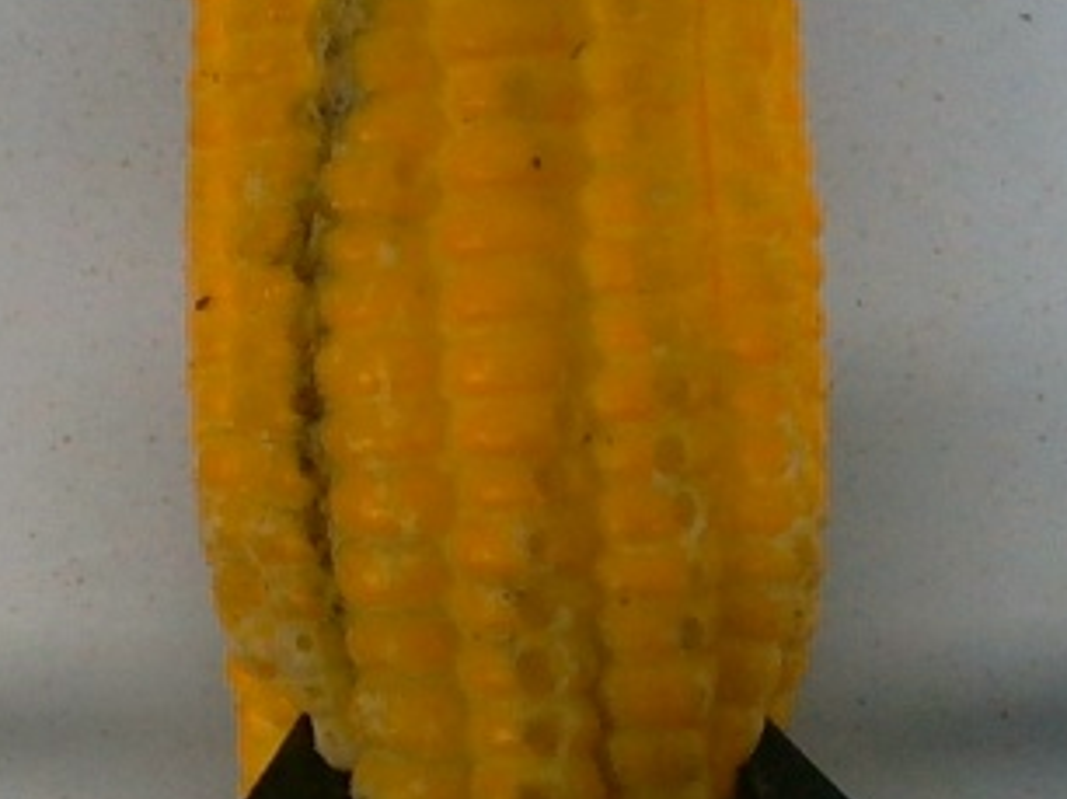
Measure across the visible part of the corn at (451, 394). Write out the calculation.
Physical span ≈ 3.9 cm
Endpoints: (190, 394), (824, 394)
Span in the image = 824 - 190 = 634 px
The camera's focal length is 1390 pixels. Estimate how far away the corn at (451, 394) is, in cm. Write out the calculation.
Depth = focal length · physical span / span in the image = 1390 · 3.9 / 634 = 8.6 cm
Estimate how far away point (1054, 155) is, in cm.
12.7
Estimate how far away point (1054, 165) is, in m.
0.127
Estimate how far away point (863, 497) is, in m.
0.127
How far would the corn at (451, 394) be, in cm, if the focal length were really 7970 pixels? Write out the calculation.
Depth = focal length · physical span / span in the image = 7970 · 3.9 / 634 = 49.0 cm
